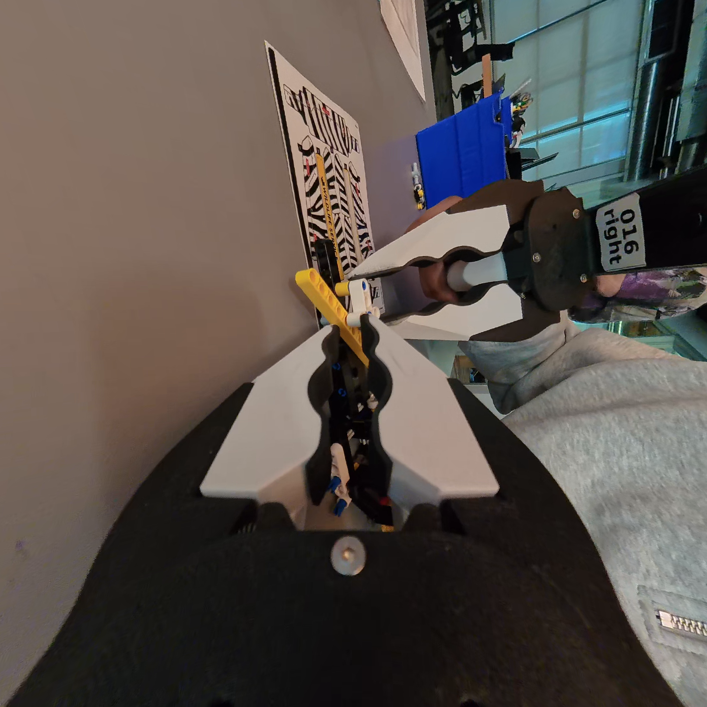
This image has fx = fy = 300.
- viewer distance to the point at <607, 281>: 2.100 m
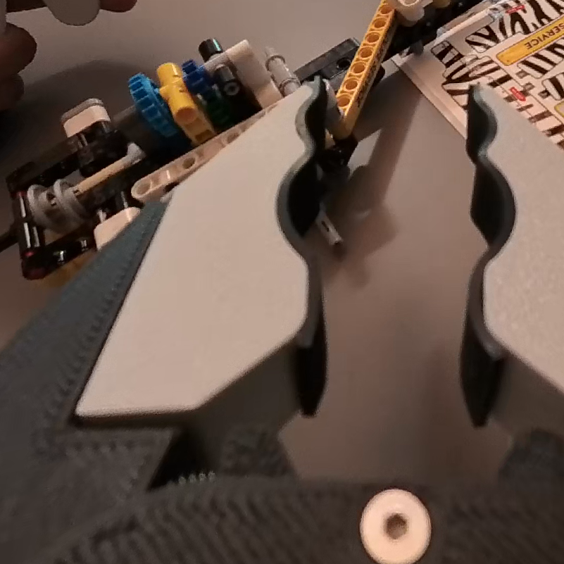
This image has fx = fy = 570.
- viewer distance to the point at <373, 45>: 0.198 m
